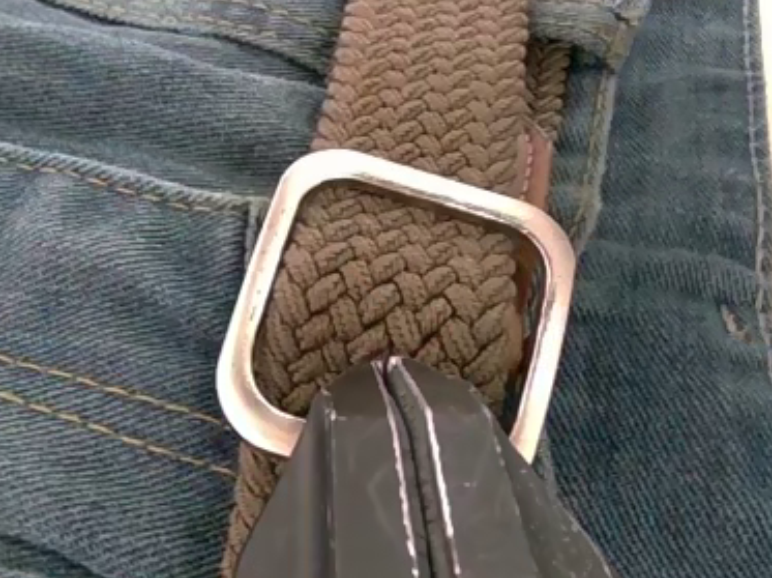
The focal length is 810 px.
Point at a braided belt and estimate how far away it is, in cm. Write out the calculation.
Pixel: (441, 90)
Edge pixels: (328, 98), (544, 148)
Apparent size = √((544 − 328)² + (148 − 98)²) = 222 px
Physical size ≈ 3.5 cm
Depth = focal length × physical size ÷ apparent size = 810 × 3.5 ÷ 222 = 12.8 cm
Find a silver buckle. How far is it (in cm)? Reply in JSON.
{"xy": [268, 427], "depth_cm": 9.8}
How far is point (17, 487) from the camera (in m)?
0.099
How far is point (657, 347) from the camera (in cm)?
12.6
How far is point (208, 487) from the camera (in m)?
0.100
